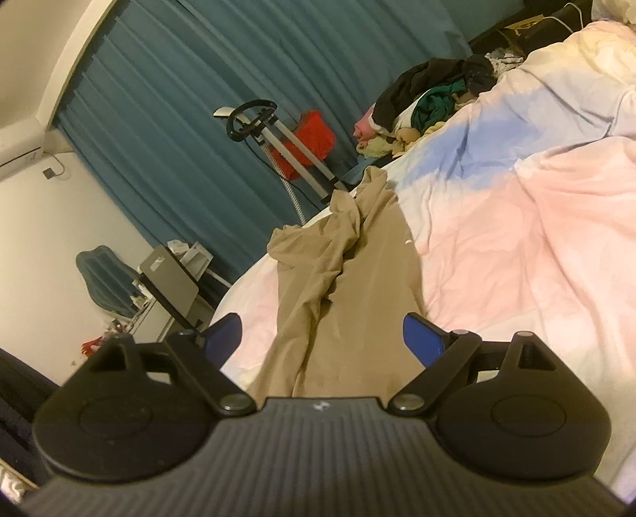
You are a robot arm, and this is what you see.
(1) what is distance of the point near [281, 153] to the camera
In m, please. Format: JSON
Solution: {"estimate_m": 1.15}
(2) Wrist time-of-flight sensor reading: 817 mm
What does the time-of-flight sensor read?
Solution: The time-of-flight sensor reads 817 mm.
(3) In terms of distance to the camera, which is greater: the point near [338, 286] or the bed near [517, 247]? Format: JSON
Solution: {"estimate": "point near [338, 286]"}
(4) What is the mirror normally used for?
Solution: Seeing your reflection
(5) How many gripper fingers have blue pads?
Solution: Two
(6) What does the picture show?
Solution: A tilted view of a bedroom, with a tan garment on a pastel bed in front of a black gripper, a pile of clothes, and blue curtains behind.
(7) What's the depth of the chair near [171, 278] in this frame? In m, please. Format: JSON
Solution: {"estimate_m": 1.42}
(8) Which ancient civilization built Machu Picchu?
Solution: Machu Picchu was built by the Inca.
